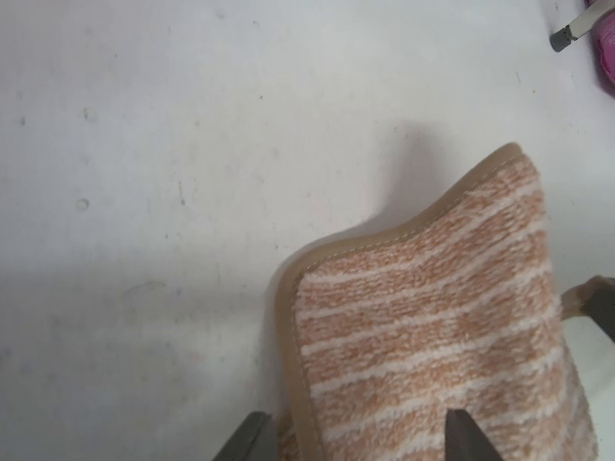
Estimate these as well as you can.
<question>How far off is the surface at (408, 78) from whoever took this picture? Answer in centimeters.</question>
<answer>20.4 centimeters</answer>
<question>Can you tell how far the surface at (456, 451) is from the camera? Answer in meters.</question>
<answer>0.083 meters</answer>
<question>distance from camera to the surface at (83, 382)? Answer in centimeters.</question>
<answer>10.8 centimeters</answer>
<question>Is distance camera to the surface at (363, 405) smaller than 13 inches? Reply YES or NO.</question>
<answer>YES</answer>
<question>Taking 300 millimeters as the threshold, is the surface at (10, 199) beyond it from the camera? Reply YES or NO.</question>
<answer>NO</answer>
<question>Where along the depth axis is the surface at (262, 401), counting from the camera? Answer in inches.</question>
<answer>5.1 inches</answer>
